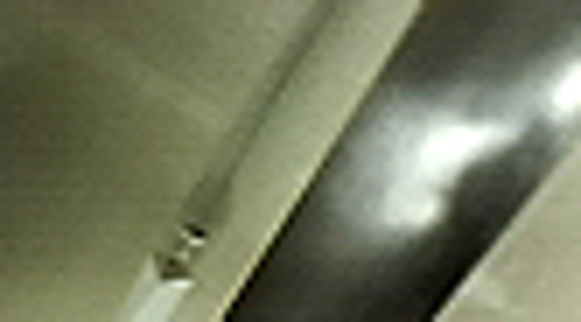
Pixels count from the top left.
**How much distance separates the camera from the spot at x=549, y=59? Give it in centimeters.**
The distance from the camera to the spot at x=549, y=59 comes out to 9.6 centimetres.

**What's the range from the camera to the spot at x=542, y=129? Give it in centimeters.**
Along the camera's viewing axis, the spot at x=542, y=129 is 9.9 centimetres out.

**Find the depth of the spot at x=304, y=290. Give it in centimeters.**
The estimated depth of the spot at x=304, y=290 from the camera is 11.0 centimetres.

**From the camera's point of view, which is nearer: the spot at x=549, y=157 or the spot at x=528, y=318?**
Between the spot at x=528, y=318 and the spot at x=549, y=157, the nearer to the camera turns out to be the spot at x=549, y=157.

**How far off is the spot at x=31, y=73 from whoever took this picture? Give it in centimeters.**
From the lens, the spot at x=31, y=73 is about 18.2 centimetres away.

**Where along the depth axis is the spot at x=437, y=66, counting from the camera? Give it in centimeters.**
The range from the camera to the spot at x=437, y=66 is 10.1 centimetres.

